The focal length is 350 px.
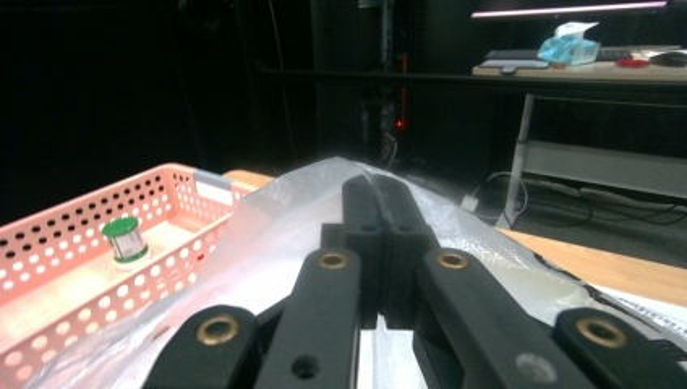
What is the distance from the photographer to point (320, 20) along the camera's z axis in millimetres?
1430

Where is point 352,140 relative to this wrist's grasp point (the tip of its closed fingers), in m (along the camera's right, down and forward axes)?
(0.038, -0.273, 1.631)

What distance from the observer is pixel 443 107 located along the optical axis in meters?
1.85

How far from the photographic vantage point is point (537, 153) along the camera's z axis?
4.937 ft

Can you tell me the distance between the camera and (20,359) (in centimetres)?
24.3

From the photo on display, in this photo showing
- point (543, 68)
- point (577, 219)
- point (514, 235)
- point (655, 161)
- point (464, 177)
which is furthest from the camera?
point (464, 177)

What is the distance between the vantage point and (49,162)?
0.97 metres

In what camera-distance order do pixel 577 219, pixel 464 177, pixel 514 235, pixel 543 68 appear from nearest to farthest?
pixel 514 235 < pixel 543 68 < pixel 577 219 < pixel 464 177

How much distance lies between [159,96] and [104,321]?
112.7 centimetres

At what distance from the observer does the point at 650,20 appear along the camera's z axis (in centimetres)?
126.4

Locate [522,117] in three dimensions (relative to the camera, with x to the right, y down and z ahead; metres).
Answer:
(0.745, -0.318, 1.455)

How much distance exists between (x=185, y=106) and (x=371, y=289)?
4.627ft

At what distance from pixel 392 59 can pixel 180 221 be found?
5.523ft

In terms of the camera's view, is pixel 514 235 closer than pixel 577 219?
Yes

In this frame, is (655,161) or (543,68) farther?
(655,161)

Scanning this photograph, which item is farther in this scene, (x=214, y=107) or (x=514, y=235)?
(x=214, y=107)

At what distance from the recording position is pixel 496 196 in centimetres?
173.1

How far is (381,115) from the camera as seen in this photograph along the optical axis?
2.01 m

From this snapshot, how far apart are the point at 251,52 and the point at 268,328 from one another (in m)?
1.51

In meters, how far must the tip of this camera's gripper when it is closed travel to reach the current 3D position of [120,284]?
0.27

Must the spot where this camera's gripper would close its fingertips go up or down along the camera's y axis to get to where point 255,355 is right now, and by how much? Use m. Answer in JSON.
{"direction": "down", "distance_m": 0.019}

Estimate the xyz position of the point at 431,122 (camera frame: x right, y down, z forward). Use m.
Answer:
(0.490, -0.396, 1.942)

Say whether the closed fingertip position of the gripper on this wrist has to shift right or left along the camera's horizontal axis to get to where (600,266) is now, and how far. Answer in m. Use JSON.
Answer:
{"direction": "right", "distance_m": 0.283}

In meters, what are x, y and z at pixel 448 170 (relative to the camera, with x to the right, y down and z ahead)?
(0.581, -0.128, 1.946)

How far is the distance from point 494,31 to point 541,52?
58.2 centimetres

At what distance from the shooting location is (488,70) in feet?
3.52

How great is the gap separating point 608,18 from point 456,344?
157.2 centimetres
